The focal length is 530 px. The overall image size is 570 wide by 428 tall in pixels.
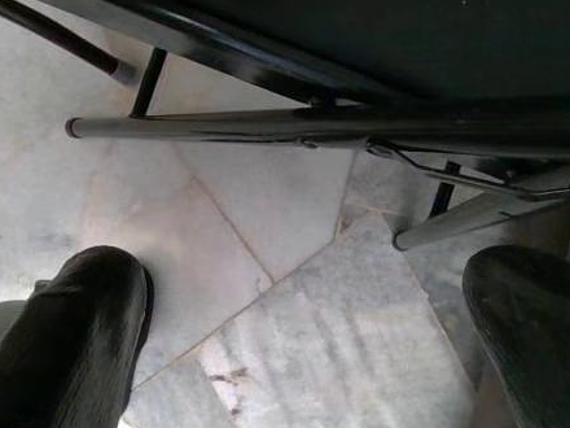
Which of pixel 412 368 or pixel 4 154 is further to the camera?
pixel 412 368

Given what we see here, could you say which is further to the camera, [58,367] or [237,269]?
[237,269]

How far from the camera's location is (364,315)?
0.658 metres

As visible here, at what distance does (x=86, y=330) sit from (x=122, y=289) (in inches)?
0.65

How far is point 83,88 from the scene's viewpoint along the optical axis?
61.1 centimetres

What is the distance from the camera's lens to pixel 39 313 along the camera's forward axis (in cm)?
7.0

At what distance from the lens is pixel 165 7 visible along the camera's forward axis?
24.2 centimetres

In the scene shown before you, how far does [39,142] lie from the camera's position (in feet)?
1.981

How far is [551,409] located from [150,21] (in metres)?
0.231

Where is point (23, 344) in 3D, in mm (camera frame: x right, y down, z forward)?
(-33, 17, 64)

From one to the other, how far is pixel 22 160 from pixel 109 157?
0.335 feet

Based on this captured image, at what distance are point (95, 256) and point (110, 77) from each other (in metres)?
0.576

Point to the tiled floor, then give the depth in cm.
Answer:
(255, 249), 64.2 cm

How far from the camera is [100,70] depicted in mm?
614

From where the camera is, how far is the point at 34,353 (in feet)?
0.207

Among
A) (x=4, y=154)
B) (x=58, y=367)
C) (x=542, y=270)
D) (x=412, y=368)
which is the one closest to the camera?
(x=58, y=367)

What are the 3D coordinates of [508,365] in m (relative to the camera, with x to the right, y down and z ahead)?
(0.038, 0.026, 0.091)

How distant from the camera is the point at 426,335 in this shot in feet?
2.195
